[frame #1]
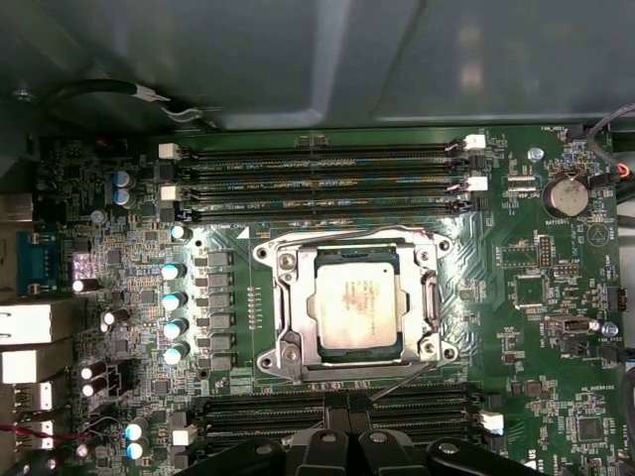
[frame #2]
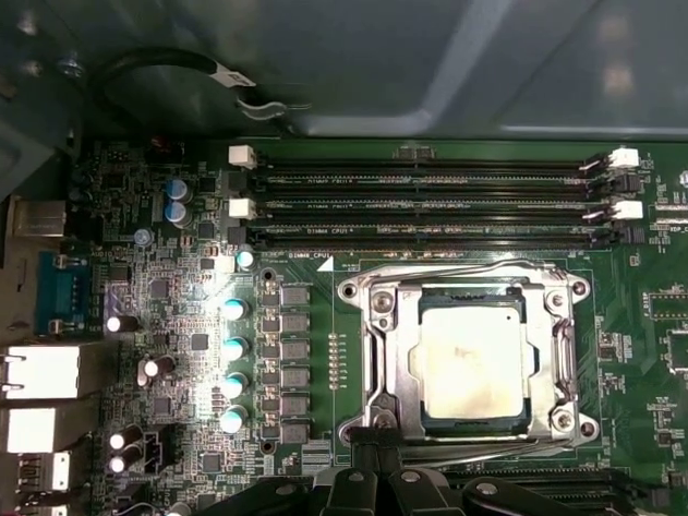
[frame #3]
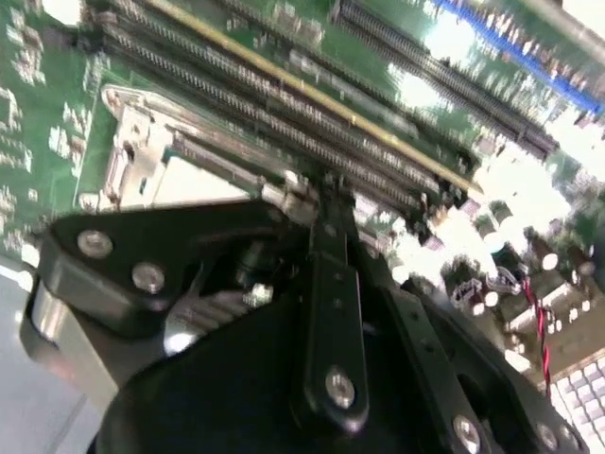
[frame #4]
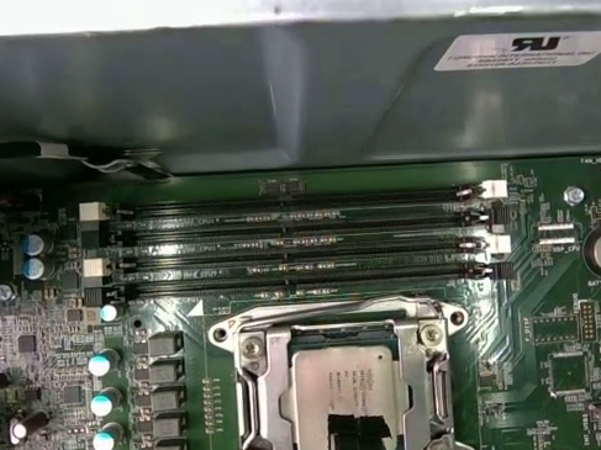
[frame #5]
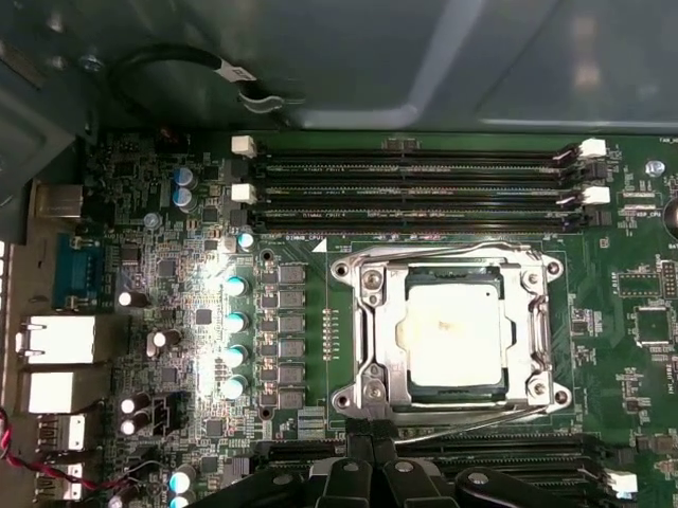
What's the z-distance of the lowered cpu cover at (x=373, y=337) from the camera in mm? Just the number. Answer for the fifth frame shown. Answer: 175
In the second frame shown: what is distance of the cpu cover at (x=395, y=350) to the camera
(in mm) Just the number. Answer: 164
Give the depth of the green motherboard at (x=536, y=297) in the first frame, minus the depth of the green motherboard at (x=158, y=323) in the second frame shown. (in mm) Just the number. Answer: 37
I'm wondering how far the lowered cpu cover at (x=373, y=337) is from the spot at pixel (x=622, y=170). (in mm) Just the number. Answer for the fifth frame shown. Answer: 140
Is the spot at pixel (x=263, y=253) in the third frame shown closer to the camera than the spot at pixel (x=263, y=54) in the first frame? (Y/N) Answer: Y.
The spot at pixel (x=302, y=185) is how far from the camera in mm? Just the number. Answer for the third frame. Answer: 159
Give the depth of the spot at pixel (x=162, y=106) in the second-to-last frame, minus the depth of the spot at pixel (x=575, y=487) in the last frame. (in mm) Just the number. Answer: -49
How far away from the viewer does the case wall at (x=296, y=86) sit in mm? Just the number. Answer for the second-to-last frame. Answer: 105
